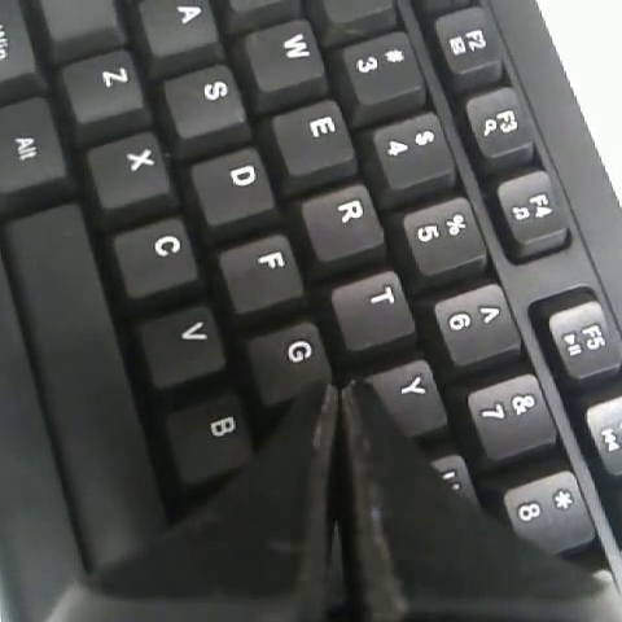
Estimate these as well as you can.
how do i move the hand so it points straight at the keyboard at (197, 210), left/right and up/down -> That's 2.8cm to the left and 4.2cm up.
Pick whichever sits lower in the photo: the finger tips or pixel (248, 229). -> The finger tips are lower in the photo.
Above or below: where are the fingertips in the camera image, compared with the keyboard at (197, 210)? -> The fingertips appear below the keyboard at (197, 210) in the camera image.
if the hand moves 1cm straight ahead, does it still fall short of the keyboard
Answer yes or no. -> yes
